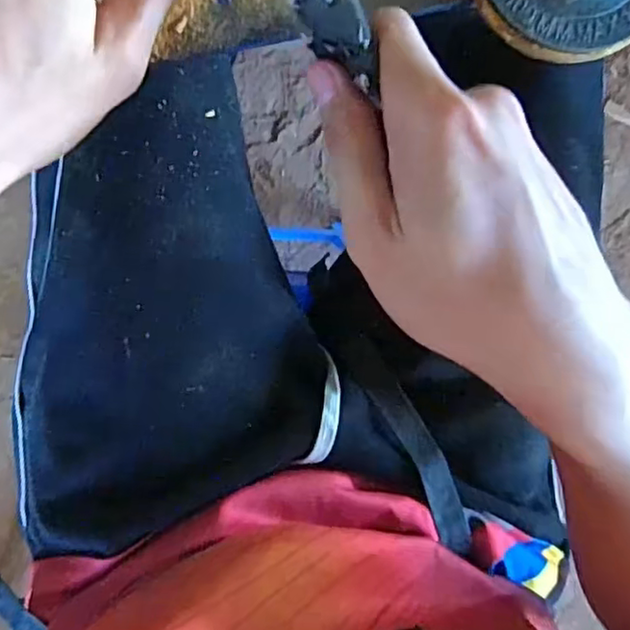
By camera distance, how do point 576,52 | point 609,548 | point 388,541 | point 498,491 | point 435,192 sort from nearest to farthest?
point 435,192 < point 576,52 < point 609,548 < point 388,541 < point 498,491

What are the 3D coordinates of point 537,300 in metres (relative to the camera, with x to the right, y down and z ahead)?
(0.067, -0.006, 0.192)

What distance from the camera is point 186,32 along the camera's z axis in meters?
0.227

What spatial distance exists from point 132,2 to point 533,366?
0.172 meters

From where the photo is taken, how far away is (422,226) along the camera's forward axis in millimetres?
189

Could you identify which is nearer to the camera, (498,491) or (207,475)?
(207,475)

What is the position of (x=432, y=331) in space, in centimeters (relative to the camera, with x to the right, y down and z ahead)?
(3.9, 0.4, 21.2)

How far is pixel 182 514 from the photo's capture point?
404 millimetres

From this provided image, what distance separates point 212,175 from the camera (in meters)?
0.399

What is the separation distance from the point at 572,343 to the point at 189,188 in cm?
27.0

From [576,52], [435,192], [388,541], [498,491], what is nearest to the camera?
[435,192]

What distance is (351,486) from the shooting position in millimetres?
432

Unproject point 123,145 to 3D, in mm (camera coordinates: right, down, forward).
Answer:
(-120, -106, 372)

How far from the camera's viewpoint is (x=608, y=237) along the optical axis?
42.47 inches

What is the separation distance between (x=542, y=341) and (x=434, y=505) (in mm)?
261

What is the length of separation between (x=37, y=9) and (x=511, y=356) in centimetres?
17.6

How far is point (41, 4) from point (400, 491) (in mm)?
367

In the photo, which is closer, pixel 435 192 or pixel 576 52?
pixel 435 192

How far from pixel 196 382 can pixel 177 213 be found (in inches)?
4.35

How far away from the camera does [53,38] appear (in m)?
0.165

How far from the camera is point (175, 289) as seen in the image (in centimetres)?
40.0

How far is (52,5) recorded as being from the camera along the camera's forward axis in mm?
161
